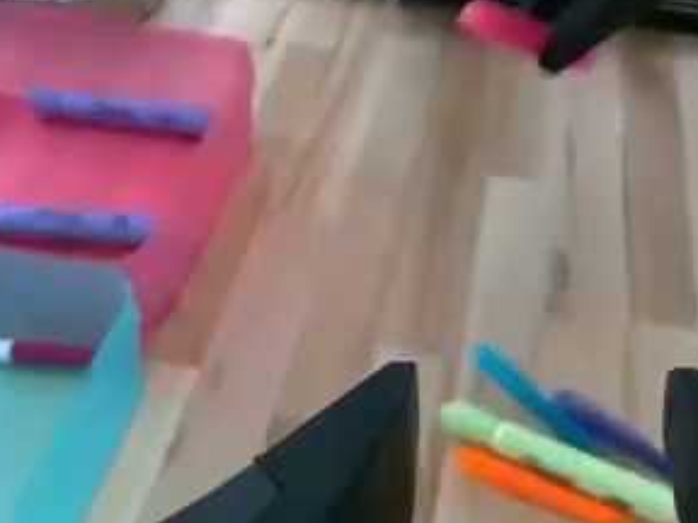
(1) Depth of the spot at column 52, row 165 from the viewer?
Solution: Looks like 20.7 inches.
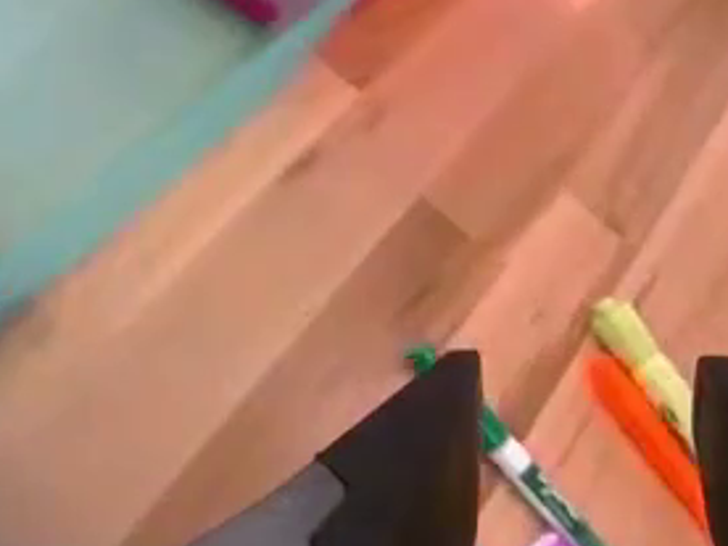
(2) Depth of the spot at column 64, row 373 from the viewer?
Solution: Looks like 11.1 inches.
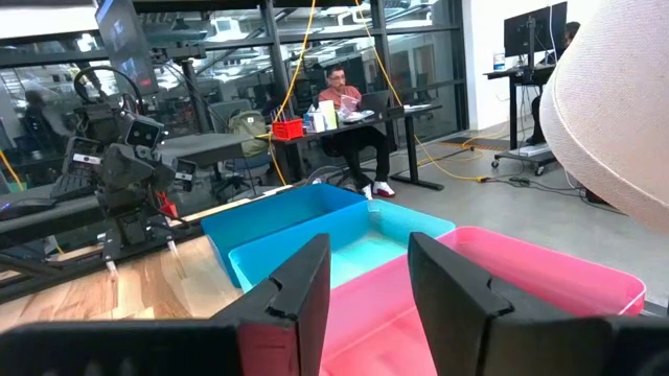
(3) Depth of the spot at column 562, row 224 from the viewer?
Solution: Looks like 89.8 inches.
